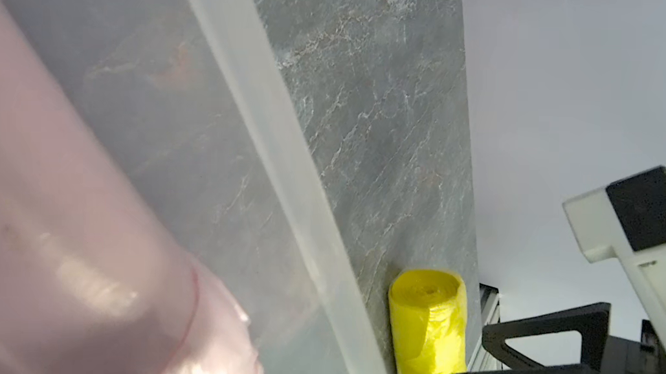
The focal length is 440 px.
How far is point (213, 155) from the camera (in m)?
0.173
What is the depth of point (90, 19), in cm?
13.1
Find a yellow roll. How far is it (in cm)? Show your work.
Position in the image: (424, 292)
Endpoints: (396, 364), (464, 360)
Span in pixels = √((464 - 396)² + (364 - 360)²) = 68 px
Actual span ≈ 4.6 cm
Distance from the camera = focal length · actual span / span in pixels = 440 · 4.6 / 68 = 29.8 cm
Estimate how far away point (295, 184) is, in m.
0.214
